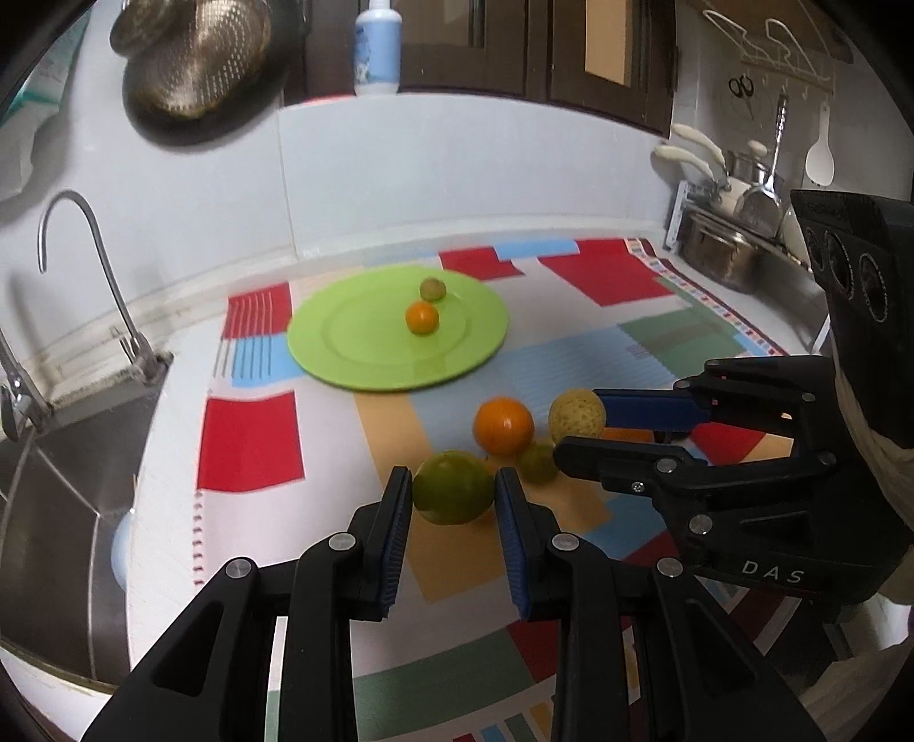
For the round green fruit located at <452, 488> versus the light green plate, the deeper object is the light green plate.
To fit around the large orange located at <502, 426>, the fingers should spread 3.9 centimetres.
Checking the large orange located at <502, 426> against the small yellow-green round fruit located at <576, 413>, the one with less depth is the small yellow-green round fruit.
